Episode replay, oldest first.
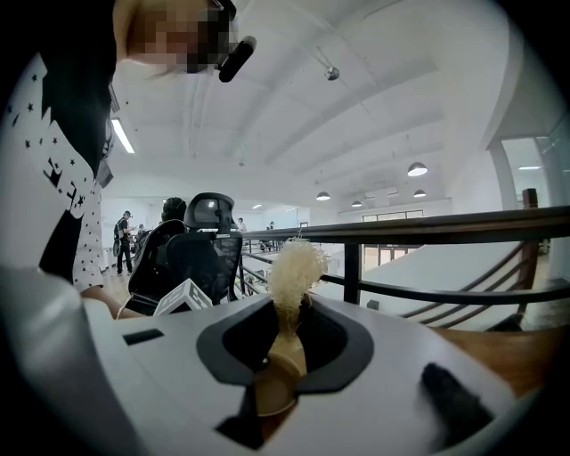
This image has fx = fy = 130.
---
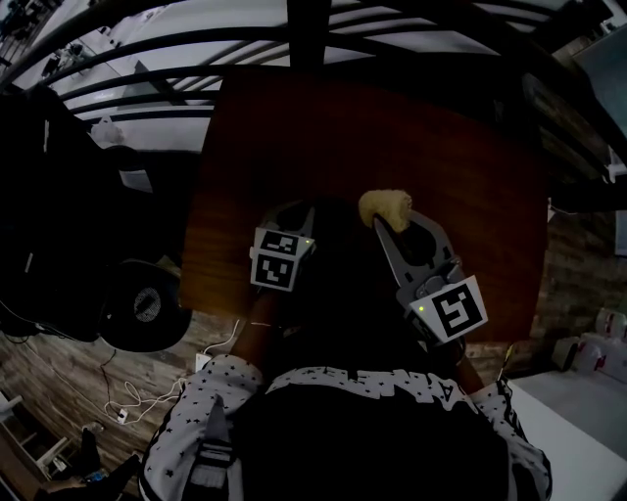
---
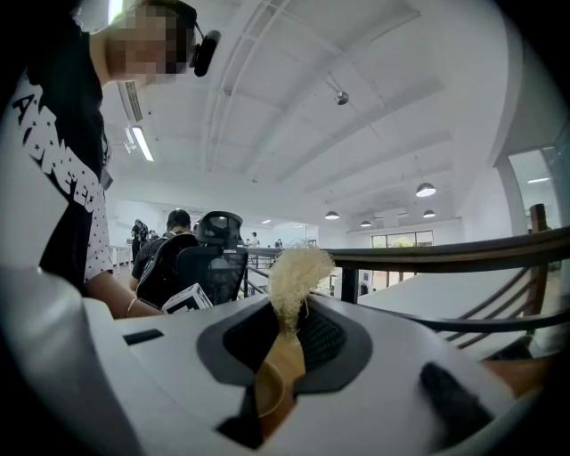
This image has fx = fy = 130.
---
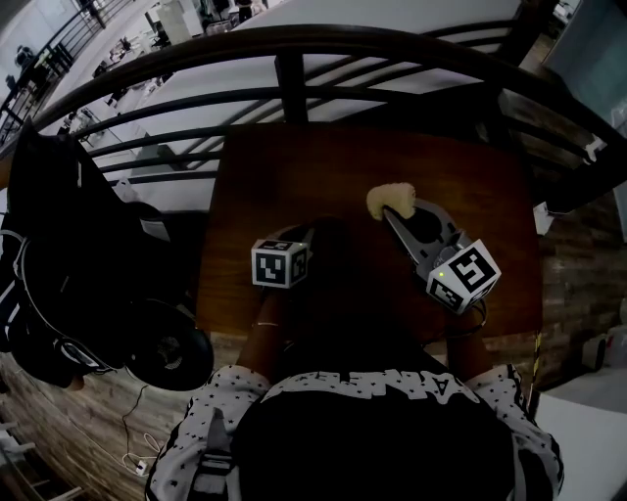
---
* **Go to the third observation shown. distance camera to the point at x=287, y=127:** 277 centimeters
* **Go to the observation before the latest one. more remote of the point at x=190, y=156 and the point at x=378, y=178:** the point at x=378, y=178
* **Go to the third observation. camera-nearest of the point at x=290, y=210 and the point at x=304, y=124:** the point at x=304, y=124
